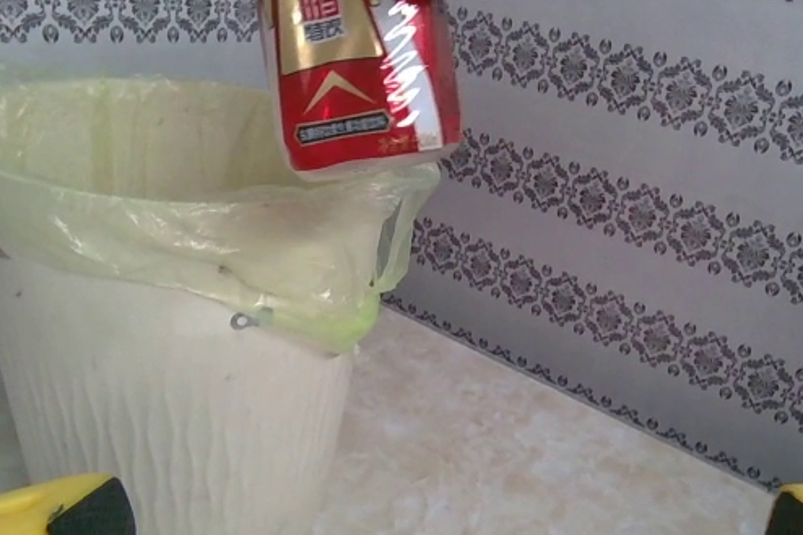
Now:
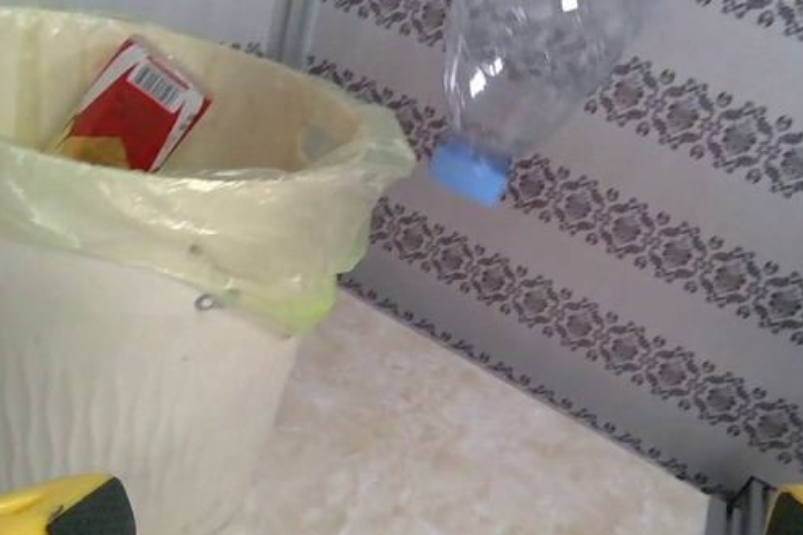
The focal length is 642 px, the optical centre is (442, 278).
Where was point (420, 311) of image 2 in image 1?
[493, 337]
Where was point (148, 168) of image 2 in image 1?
hidden
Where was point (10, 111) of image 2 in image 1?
[86, 170]
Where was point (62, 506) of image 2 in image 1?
on the gripper
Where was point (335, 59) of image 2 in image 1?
hidden
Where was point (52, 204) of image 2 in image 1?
[91, 234]
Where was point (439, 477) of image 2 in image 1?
[511, 500]
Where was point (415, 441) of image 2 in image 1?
[486, 465]
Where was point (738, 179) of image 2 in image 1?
out of view
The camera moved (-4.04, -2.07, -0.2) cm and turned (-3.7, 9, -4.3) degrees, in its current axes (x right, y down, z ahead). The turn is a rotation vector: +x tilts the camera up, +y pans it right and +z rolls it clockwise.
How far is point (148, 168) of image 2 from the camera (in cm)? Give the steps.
In image 1: hidden, so can't triangulate
Depth ≈ 43.6 cm
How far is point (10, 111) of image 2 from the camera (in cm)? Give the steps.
In image 1: (86, 170)
Lens distortion: small
With the camera's turn undone = (86, 170) rotated by (3.7, -9, 4.3) degrees = (-54, 78)
Parallax in x = -54 − 10 = -64 px
Pixels from centre = -54 − 442 = -496 px
Depth = (focal length × move right − pixels from centre × move ahead) ÷ parallax = (642 × (-4.04) − (-496) × (-0.2)) ÷ (-64) = (-2593.68 − 99.2) ÷ (-64) = -2692.88 ÷ (-64) = 42.1 cm
